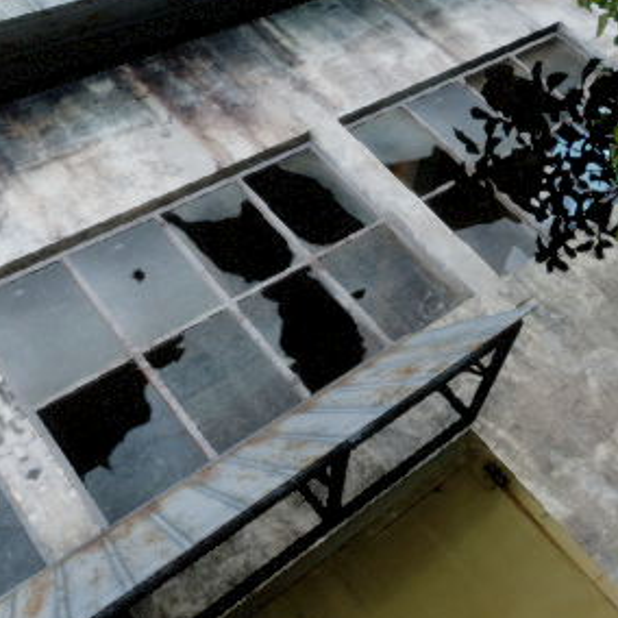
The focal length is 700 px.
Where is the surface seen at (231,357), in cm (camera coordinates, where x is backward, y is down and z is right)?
(-1441, 102, -147)

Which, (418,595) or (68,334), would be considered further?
(68,334)

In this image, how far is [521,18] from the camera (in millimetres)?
9098

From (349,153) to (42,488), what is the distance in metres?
4.36

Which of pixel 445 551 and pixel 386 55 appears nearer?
pixel 445 551

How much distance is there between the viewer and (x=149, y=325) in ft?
39.5

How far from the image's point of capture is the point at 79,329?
437 inches

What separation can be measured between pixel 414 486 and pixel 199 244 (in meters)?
6.87

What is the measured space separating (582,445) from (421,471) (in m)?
1.44

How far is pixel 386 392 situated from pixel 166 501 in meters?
1.74

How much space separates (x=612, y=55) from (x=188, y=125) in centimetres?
545

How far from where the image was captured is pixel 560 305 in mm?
6425

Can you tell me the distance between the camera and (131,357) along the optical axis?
6189 millimetres

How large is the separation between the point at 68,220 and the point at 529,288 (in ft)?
14.3

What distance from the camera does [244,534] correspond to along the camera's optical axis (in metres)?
5.16

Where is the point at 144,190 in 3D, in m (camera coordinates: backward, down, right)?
(-7.09, -1.12, -1.52)

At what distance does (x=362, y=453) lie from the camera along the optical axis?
5532 millimetres

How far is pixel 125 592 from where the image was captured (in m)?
3.36

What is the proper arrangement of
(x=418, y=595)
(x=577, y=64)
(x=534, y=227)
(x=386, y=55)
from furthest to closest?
(x=577, y=64) → (x=386, y=55) → (x=534, y=227) → (x=418, y=595)

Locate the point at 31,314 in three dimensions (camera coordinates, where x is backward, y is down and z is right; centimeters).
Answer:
(-1030, 11, -373)

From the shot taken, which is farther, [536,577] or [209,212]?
[209,212]

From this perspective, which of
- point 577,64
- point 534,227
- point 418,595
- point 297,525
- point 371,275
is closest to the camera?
point 418,595

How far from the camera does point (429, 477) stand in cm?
539
